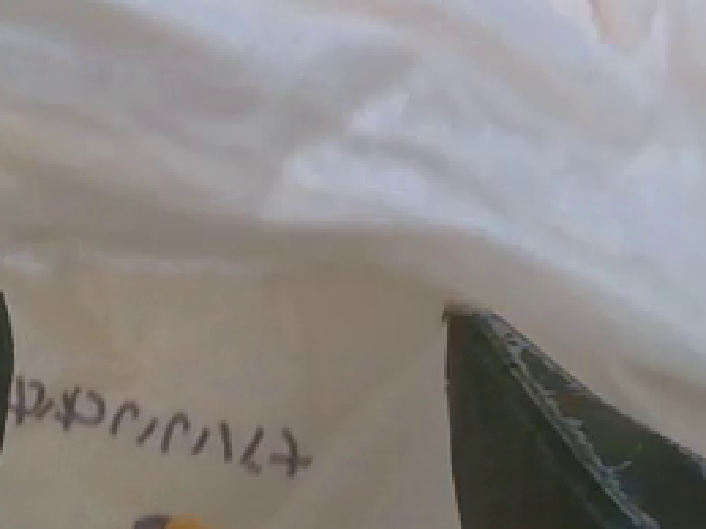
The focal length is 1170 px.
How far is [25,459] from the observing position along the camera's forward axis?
253mm

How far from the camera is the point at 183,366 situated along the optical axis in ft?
0.865

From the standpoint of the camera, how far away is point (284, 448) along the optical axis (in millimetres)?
267

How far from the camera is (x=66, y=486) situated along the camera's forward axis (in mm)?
254

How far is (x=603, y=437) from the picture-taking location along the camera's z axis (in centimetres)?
10.3

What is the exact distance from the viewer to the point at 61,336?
0.259m

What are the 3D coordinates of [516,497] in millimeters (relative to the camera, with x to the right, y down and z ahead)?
(14, 20, 108)

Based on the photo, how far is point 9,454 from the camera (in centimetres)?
25.2

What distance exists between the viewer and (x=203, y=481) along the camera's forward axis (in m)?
0.262

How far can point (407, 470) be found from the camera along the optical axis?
0.903ft
